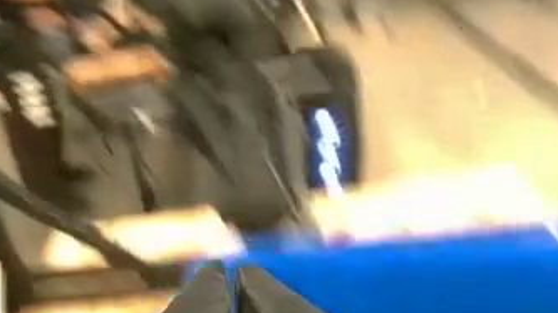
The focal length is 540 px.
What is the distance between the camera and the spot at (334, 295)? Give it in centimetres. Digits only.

51.8

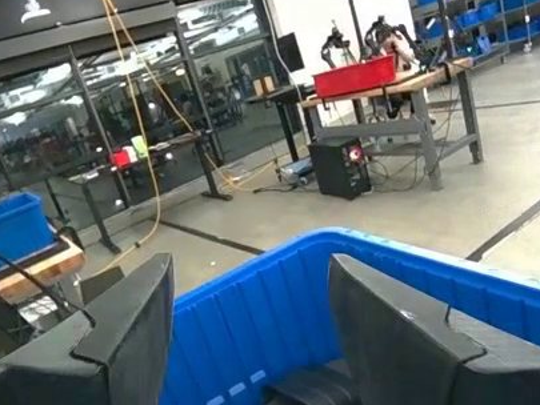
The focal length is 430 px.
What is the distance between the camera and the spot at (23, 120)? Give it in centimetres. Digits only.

451.4

